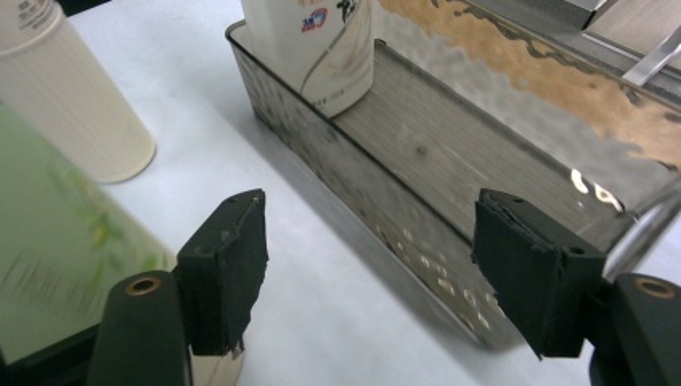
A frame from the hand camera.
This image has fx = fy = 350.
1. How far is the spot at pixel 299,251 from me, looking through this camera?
23.3 cm
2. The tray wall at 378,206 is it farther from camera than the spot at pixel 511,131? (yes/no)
no
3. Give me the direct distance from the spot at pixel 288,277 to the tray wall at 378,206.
7.5 cm
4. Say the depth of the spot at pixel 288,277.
22.4 cm
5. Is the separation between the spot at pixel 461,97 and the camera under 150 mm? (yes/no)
no
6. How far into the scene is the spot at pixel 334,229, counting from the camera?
24.1 cm
